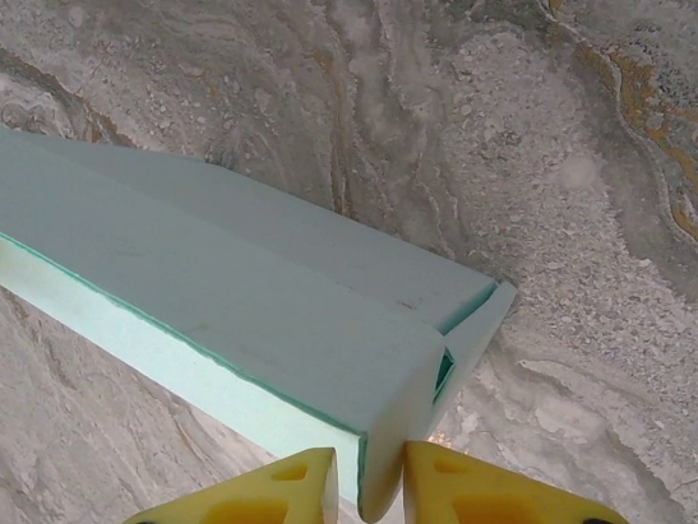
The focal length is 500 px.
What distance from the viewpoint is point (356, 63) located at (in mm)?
210

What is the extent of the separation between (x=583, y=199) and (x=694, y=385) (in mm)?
76

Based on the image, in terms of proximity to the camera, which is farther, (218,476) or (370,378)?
(218,476)

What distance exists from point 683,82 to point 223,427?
0.242 metres

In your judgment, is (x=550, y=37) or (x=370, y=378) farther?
(x=550, y=37)

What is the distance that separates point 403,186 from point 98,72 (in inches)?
7.08

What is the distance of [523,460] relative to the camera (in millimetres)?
192

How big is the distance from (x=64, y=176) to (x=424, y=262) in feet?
0.391

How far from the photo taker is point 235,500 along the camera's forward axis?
0.232 feet

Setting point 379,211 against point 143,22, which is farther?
point 143,22

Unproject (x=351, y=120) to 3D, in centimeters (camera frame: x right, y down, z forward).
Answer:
(0.1, -6.0, 21.2)

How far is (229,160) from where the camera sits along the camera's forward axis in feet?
0.781

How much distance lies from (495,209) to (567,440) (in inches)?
3.65

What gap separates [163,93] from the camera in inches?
9.89

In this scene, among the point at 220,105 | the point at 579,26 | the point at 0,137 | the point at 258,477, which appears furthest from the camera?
the point at 220,105

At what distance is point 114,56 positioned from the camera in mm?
262

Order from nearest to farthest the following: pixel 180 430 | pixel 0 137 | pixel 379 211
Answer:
1. pixel 0 137
2. pixel 379 211
3. pixel 180 430

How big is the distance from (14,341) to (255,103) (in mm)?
220

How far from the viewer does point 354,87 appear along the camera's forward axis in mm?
211

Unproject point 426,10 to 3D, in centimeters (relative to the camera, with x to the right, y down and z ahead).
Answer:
(3.1, -9.8, 19.6)

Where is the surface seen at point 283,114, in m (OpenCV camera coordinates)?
(-0.029, -0.066, 0.225)

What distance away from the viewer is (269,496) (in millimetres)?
71

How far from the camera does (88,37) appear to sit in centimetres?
26.9
